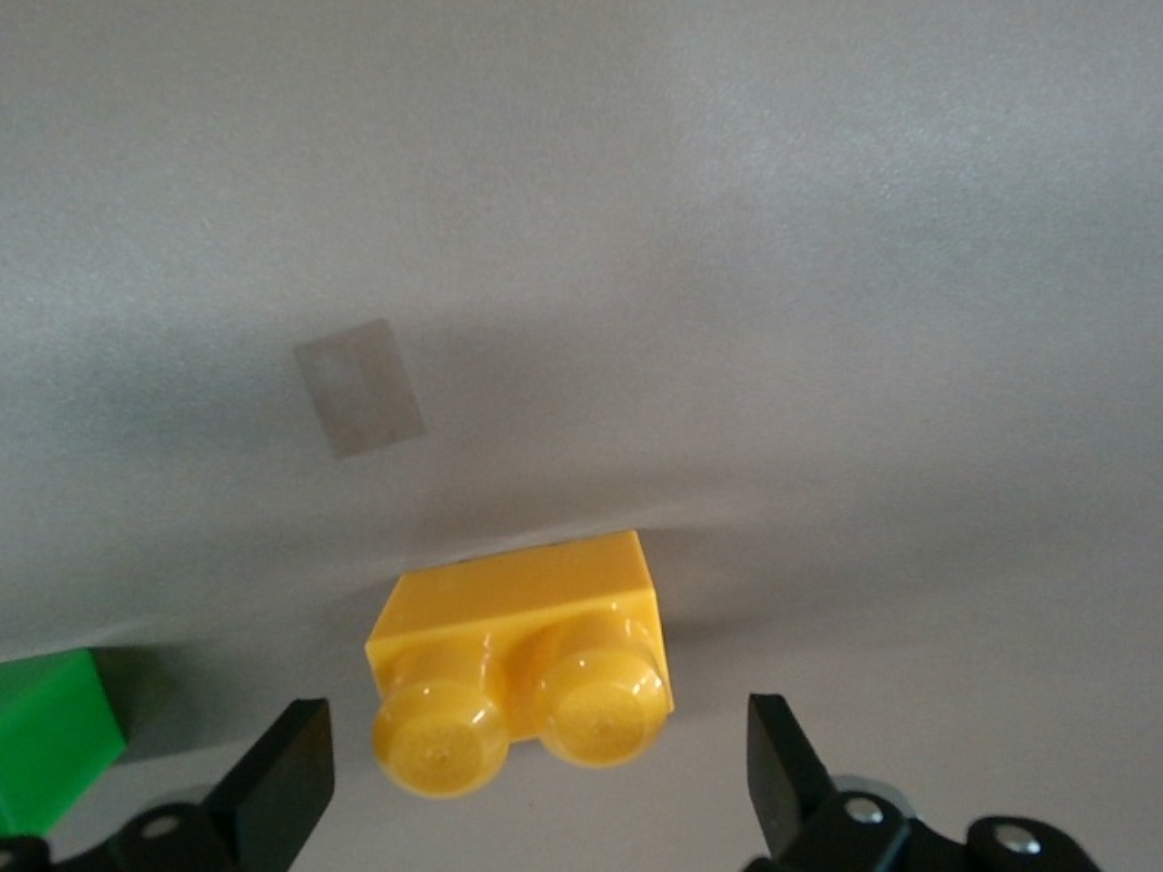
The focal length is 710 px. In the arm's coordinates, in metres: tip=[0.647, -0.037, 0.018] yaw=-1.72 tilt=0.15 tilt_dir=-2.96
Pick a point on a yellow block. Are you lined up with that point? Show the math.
Yellow block: at (522, 667)
Where the gripper would land: (543, 710)
Gap right in the picture: about -0.004 m
Gap up in the picture: about 0.014 m
Picture right, in the arm's axes = (cos(yaw), sin(yaw)) = (cos(-1.72), sin(-1.72)) = (-0.149, -0.989)
Picture up, in the arm's axes = (-sin(yaw), cos(yaw)) = (0.989, -0.149)
Move = gap right * picture right + gap up * picture up = -0.004 * (-0.149, -0.989) + 0.014 * (0.989, -0.149) = (0.014, 0.002) m
Target = tip + move = (0.647, -0.037) + (0.014, 0.002) = (0.661, -0.035) m
Distance to move = sqrt(0.014^2 + 0.002^2) = 0.014 m
Lined up (within 0.02 m)? 0.014 < 0.02, so yes
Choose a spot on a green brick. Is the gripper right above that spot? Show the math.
Green brick: at (53, 736)
Where the gripper would land: (543, 710)
Gap right in the picture: about -0.121 m
Gap up in the picture: about -0.009 m
Picture right, in the arm's axes = (cos(yaw), sin(yaw)) = (cos(-1.72), sin(-1.72)) = (-0.149, -0.989)
Picture up, in the arm's axes = (-sin(yaw), cos(yaw)) = (0.989, -0.149)
Move = gap right * picture right + gap up * picture up = -0.121 * (-0.149, -0.989) + (-0.009) * (0.989, -0.149) = (0.009, 0.121) m
Target = tip + move = (0.647, -0.037) + (0.009, 0.121) = (0.656, 0.084) m
Distance to move = sqrt(0.009^2 + 0.121^2) = 0.121 m
Lined up (within 0.02 m)? 0.121 >= 0.02, so no
